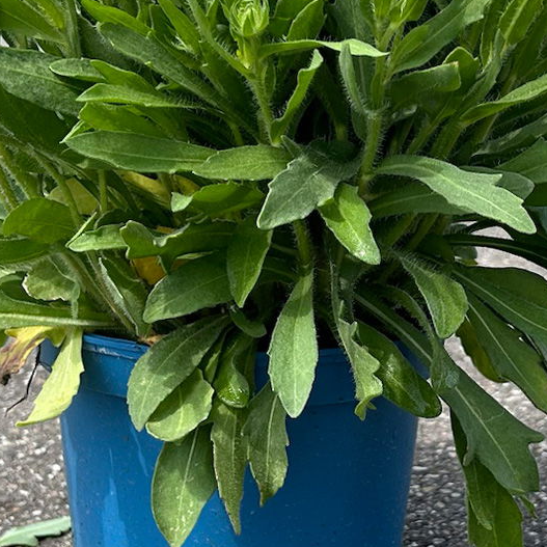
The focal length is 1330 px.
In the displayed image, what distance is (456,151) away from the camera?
1.71m

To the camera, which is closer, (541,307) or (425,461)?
(541,307)

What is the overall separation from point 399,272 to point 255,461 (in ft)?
1.10

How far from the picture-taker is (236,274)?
1585 mm

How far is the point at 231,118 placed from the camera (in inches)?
63.1

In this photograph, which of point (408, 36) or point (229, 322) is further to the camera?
point (229, 322)

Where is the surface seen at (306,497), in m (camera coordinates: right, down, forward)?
(0.05, 0.30, 1.83)

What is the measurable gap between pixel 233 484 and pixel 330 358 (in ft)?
0.67

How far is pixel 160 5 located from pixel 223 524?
706mm

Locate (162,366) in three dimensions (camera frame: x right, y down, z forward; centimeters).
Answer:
(-14, 11, 165)

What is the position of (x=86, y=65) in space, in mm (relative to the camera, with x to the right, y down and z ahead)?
(-222, -246, 1560)

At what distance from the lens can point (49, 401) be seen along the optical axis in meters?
1.71

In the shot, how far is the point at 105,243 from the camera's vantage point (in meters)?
1.58

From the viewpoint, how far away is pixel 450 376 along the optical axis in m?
1.68

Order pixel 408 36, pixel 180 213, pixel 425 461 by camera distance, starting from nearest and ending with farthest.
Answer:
pixel 408 36 < pixel 180 213 < pixel 425 461

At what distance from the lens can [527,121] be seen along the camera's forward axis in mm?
1763

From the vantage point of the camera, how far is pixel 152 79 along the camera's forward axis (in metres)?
1.68

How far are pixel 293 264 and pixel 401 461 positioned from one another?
0.40 m

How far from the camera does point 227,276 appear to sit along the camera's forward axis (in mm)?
1646

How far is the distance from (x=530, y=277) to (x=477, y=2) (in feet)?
1.43

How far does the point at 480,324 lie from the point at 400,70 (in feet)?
1.33

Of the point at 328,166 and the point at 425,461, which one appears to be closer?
the point at 328,166

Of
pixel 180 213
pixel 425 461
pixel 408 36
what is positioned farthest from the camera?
pixel 425 461
